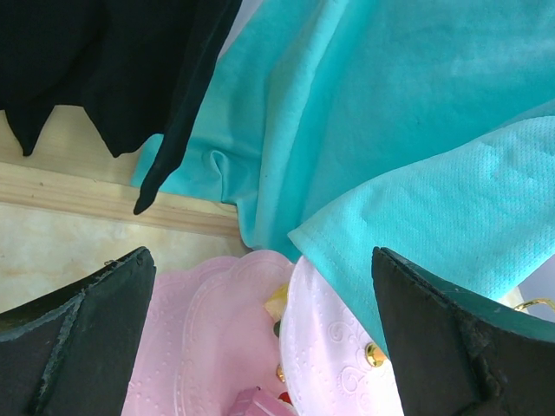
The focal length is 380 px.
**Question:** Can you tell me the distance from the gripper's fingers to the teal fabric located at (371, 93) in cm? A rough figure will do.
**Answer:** 19 centimeters away.

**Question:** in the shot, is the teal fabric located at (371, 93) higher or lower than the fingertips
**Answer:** In the shot, the teal fabric located at (371, 93) appears higher than the fingertips.

